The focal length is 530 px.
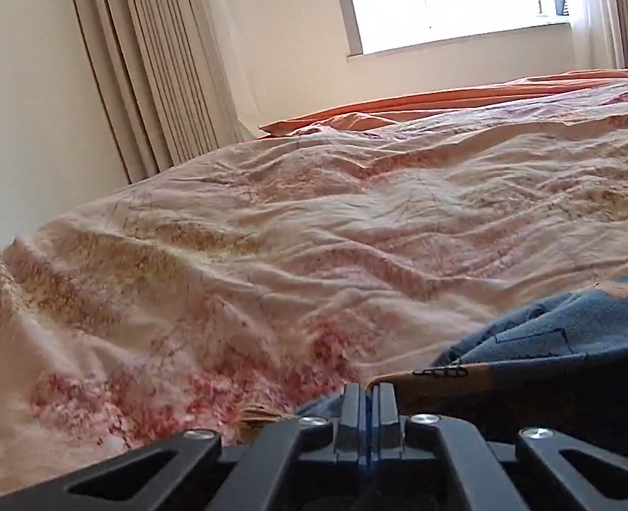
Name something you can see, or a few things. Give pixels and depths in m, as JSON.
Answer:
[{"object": "bed", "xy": [362, 232], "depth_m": 0.465}, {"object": "orange sheet", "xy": [433, 99], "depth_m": 1.409}]

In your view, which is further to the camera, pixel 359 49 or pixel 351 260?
pixel 359 49

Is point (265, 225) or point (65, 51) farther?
point (65, 51)

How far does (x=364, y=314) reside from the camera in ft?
1.178

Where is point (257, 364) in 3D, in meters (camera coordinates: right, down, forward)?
(-0.039, 0.073, 0.348)

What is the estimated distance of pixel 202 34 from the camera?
7.866 ft

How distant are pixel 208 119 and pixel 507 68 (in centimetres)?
162.4

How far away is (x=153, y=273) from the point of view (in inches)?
17.84

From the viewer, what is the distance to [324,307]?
14.64 inches

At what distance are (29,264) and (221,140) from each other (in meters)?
2.194

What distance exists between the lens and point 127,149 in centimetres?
265.1

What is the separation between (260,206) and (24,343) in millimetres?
284

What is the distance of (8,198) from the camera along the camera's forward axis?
1654mm

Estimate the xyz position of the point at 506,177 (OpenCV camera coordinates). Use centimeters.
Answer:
(20.4, -8.5, 52.7)

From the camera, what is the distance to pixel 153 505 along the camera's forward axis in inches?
2.69

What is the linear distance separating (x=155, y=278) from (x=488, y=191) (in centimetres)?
33.2

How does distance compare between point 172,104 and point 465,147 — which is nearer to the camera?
point 465,147

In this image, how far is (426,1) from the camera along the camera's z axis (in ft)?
9.994
